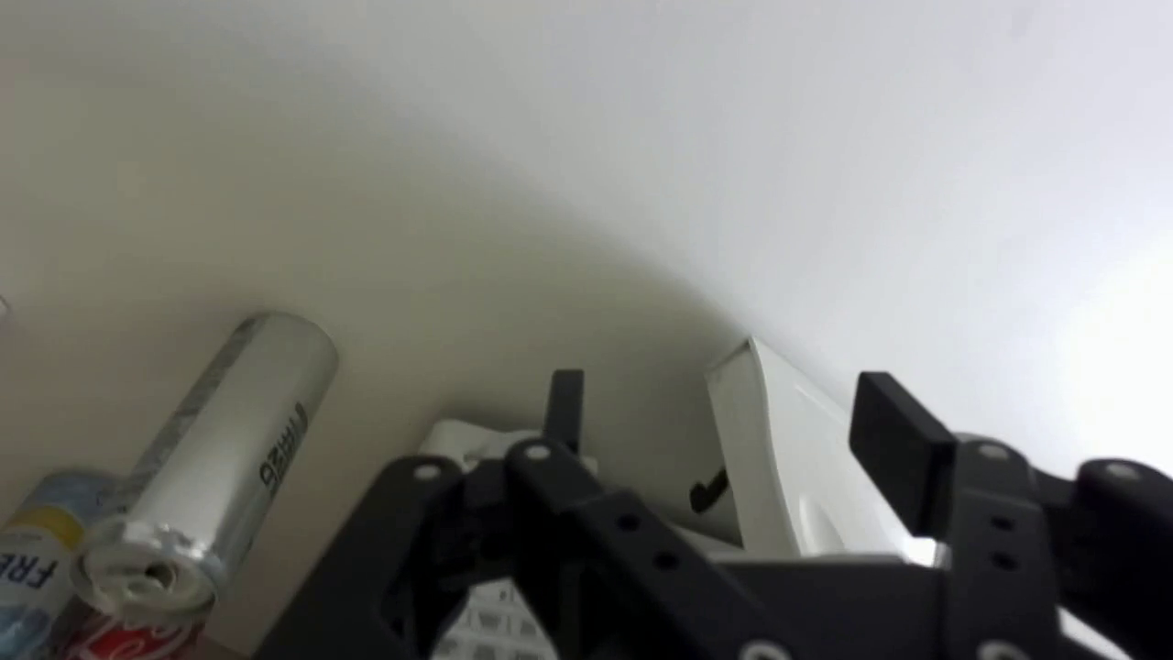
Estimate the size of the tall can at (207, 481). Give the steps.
Real size ~ 15.7 cm
Edge pixels: (118, 618), (311, 323)
Size in pixels = sqrt((311 - 118)**2 + (618 - 323)**2) = 353 px
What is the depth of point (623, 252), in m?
0.34
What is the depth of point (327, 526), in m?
0.47
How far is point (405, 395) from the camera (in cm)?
39.7
